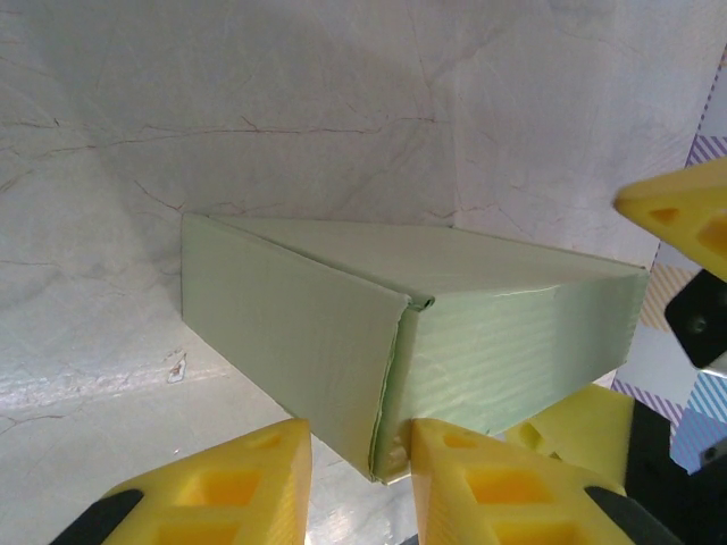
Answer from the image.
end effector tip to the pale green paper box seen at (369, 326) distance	1.0 in.
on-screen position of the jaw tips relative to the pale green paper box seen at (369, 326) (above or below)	Below.
